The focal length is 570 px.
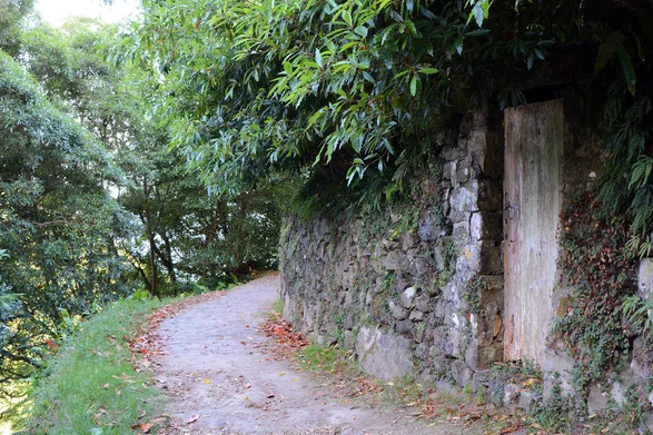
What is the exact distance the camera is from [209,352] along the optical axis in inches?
319

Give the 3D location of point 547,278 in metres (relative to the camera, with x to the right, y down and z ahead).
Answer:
(1.71, 0.47, 4.43)

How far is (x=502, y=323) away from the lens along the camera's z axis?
4.95 m

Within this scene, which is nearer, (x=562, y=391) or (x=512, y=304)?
(x=562, y=391)

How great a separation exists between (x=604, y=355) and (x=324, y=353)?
4364mm

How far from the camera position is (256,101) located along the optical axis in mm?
6590

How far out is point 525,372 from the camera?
181 inches

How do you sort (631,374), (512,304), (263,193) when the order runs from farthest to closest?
(263,193), (512,304), (631,374)

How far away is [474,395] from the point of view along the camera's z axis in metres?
4.92

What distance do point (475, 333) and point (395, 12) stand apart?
2.93 m

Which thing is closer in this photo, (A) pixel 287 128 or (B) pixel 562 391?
(B) pixel 562 391

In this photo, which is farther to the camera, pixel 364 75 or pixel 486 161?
pixel 486 161

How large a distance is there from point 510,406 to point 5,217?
11.3 m

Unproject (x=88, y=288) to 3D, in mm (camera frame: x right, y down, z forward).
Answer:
(-5726, 1712, 13813)

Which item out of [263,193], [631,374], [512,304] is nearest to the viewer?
[631,374]

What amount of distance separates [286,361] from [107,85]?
12692 millimetres

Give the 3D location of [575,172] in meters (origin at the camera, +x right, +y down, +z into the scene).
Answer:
(1.80, -0.32, 4.15)

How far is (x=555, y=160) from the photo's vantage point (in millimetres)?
4315

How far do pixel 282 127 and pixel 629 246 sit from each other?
3.75 metres

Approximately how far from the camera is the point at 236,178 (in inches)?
328

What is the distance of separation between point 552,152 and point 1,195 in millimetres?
11671

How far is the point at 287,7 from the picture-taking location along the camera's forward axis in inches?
162

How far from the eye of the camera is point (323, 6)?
13.5ft
